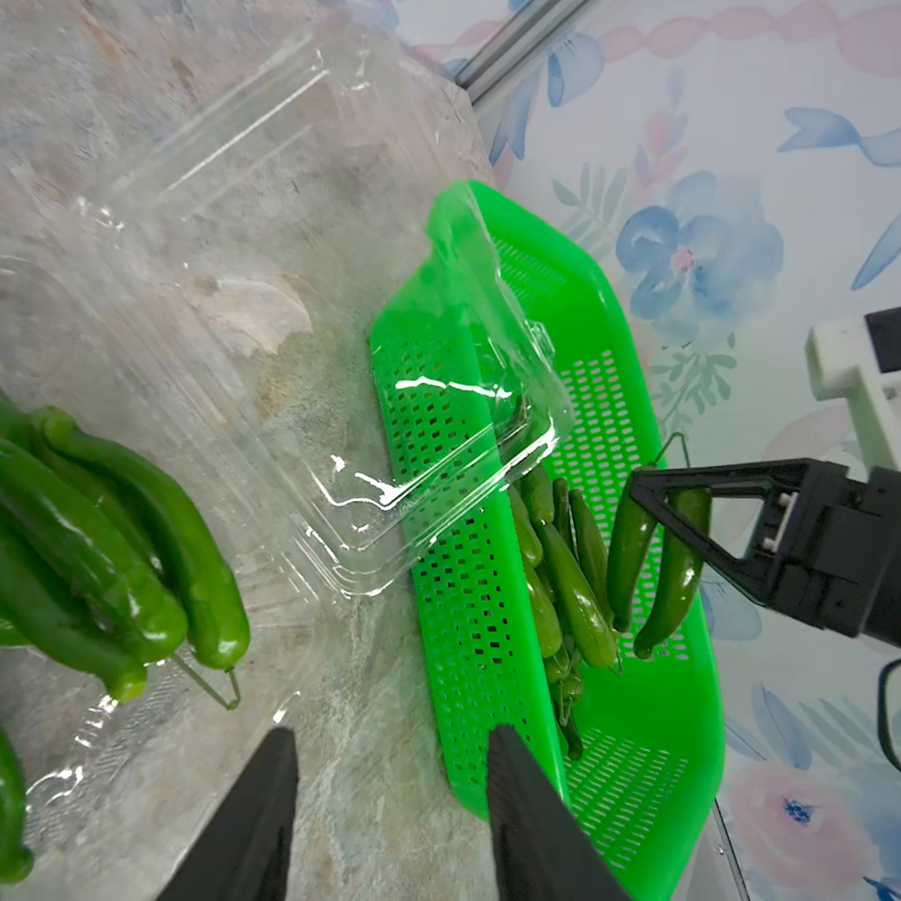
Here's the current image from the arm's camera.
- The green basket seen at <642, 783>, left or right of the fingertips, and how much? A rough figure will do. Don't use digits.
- seventeen centimetres to the right
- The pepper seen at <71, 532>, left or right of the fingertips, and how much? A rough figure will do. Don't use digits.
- ten centimetres to the left
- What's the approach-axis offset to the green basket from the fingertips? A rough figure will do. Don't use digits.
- fifteen centimetres
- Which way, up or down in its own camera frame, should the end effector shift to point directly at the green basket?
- down
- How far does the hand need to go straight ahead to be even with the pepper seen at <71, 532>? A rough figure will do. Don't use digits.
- seven centimetres
